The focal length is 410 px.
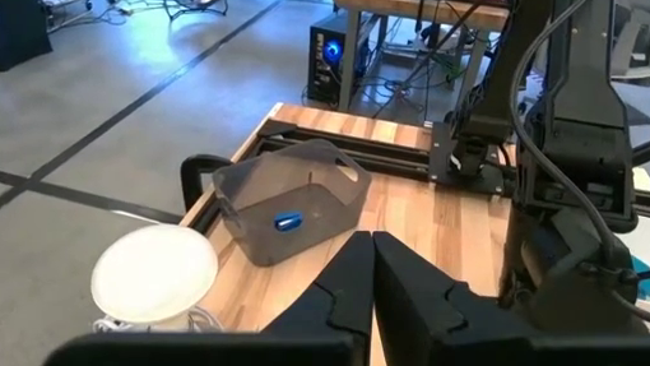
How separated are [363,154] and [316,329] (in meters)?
0.70

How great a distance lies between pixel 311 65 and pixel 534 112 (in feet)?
7.80

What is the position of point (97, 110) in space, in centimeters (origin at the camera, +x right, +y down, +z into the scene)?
(-136.3, -43.7, 248.4)

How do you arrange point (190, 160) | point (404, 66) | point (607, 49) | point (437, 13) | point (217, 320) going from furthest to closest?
point (404, 66), point (437, 13), point (190, 160), point (217, 320), point (607, 49)

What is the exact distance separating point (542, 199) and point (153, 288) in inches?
11.77

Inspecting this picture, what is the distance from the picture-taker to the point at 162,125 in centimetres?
239.1

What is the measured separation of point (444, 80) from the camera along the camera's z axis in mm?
2950

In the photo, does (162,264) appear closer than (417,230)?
Yes

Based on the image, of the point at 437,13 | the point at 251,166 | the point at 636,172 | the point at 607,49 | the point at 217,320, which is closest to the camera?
the point at 607,49

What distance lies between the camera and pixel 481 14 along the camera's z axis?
161.6cm

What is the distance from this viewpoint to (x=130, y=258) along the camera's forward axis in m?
0.33

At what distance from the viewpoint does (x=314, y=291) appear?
7.2 centimetres

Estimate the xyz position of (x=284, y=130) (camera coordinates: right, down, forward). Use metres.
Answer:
(-0.076, -0.100, 0.791)

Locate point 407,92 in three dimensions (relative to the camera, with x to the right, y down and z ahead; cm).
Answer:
(55.6, -61.3, 277.0)

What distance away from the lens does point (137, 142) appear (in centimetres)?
223.7

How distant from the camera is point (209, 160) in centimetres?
65.6

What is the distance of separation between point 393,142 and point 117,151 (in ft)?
5.97

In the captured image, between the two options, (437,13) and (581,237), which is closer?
(581,237)

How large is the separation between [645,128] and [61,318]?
336.2 centimetres

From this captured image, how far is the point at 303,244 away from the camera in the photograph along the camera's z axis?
1.868ft

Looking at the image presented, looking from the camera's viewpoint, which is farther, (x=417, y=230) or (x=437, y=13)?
(x=437, y=13)

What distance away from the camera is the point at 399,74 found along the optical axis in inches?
115.37

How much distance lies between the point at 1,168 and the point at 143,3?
2.71 meters
